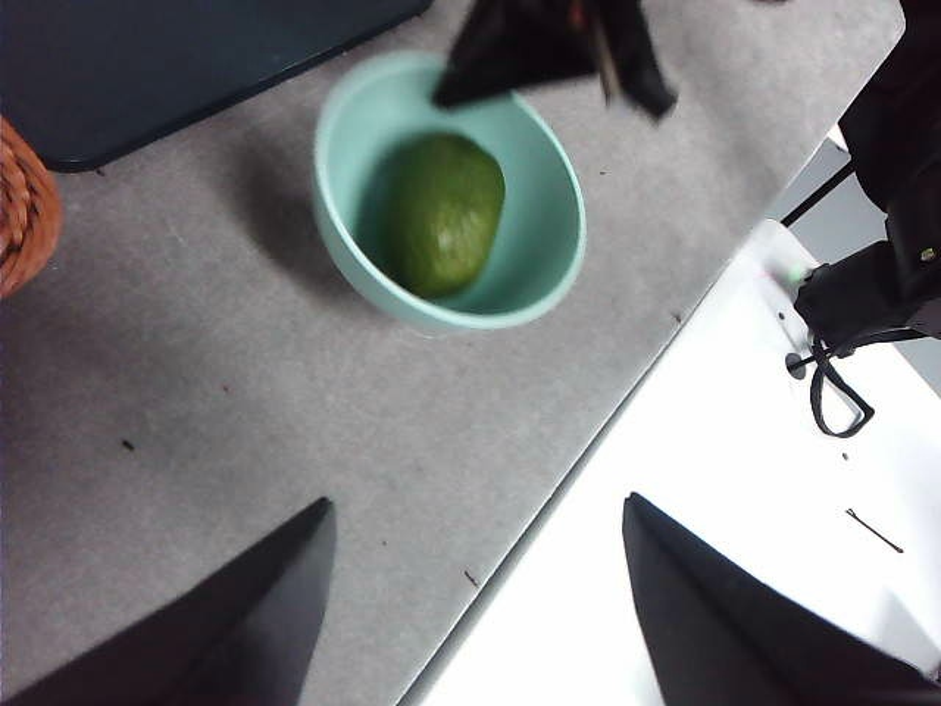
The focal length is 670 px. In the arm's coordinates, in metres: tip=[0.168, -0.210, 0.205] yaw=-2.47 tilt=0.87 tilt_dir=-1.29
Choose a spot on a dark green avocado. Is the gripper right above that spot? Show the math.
Dark green avocado: pixel (446, 214)
Spot straight below the gripper: (299, 598)
Gap right in the image: about 0.034 m
Gap up in the image: about 0.156 m
Image right, in the arm's axes = (cos(yaw), sin(yaw)) = (cos(-2.47), sin(-2.47)) = (-0.783, -0.622)
Image up, in the arm's axes = (-sin(yaw), cos(yaw)) = (0.622, -0.783)
Move = gap right * image right + gap up * image up = 0.034 * (-0.783, -0.622) + 0.156 * (0.622, -0.783) = (0.070, -0.143) m
New position = tip + move = (0.168, -0.210) + (0.070, -0.143) = (0.238, -0.353) m
Length of the move = sqrt(0.070^2 + (-0.143)^2) = 0.159 m
Lined up (within 0.02 m)? 0.159 >= 0.02, so no
